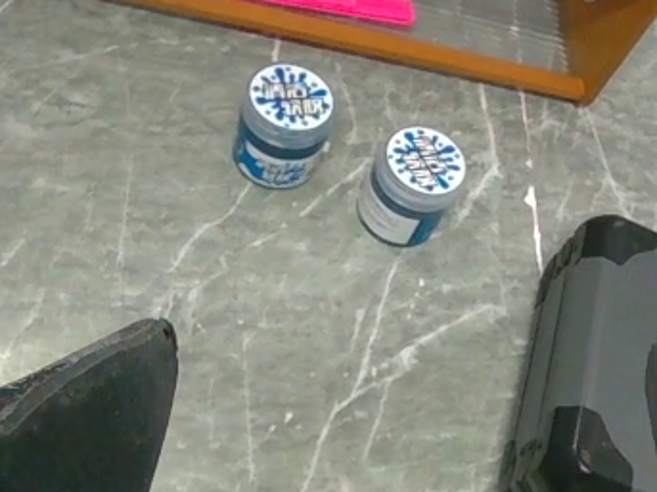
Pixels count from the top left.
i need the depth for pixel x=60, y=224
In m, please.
The depth is 0.576 metres.

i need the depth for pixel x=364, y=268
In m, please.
The depth is 0.610 metres.

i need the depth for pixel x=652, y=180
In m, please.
The depth is 0.723 metres.

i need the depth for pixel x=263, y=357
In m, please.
The depth is 0.559 metres.

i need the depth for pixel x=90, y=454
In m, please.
The depth is 0.119 metres.

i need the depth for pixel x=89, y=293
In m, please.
The depth is 0.557 metres.

